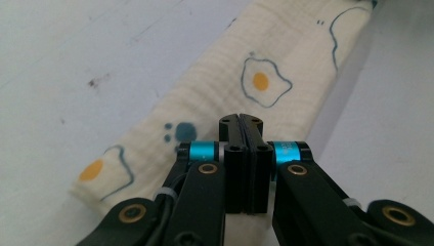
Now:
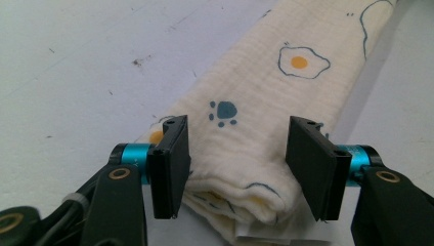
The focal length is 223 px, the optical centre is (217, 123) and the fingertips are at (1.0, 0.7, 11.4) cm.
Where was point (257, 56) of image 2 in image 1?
[219, 70]
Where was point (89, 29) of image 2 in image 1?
[40, 44]
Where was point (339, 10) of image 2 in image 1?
[310, 15]
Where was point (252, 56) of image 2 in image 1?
[213, 71]
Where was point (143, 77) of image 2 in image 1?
[100, 100]
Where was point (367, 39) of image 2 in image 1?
[337, 48]
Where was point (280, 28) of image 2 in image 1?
[245, 36]
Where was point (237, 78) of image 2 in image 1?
[198, 98]
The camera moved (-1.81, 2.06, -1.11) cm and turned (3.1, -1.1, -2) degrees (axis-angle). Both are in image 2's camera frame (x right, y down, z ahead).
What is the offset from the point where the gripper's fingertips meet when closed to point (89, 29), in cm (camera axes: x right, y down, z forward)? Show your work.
In image 1: (40, 44)
Lens distortion: small
Corrected for the turn = (40, 44) rotated by (-3.1, 1.1, 2) degrees = (52, 53)
Shift in x = 52 - 89 = -37 px
Pixels from centre = 52 - 217 = -165 px
Depth = (focal length · move right - pixels from centre · move ahead) / shift = (223 · (-1.81) - (-165) · (-1.11)) / (-37) = (-403.63 - 183.15) / (-37) = -586.78 / (-37) = 15.9 cm
Right of the camera = (x - centre x) · depth / focal length = (89 - 217) · 15.9 / 223 = -9.1 cm
Down from the camera = (y - centre y) · depth / focal length = (29 - 123) · 15.9 / 223 = -6.7 cm
From the fingertips = (right, down, depth) - fingertips = (-9.1, -6.7, 15.9) - (1.0, 0.7, 11.4) = (-10.1, -7.4, 4.5) cm
If I closed now, would that point be between the fingertips? no
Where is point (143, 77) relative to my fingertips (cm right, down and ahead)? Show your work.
In image 1: (100, 100)
Lens distortion: small
Corrected for the turn = (100, 100) rotated by (-3.1, 1.1, 2) degrees = (107, 108)
Shift in x = 107 - 143 = -36 px
Pixels from centre = 107 - 217 = -110 px
Depth = (focal length · move right - pixels from centre · move ahead) / shift = (223 · (-1.81) - (-110) · (-1.11)) / (-36) = (-403.63 - 122.1) / (-36) = -525.73 / (-36) = 14.6 cm
Right of the camera = (x - centre x) · depth / focal length = (143 - 217) · 14.6 / 223 = -4.8 cm
Down from the camera = (y - centre y) · depth / focal length = (77 - 123) · 14.6 / 223 = -3.0 cm
From the fingertips = (right, down, depth) - fingertips = (-4.8, -3.0, 14.6) - (1.0, 0.7, 11.4) = (-5.8, -3.7, 3.2) cm
If I closed now, would that point be between the fingertips? no
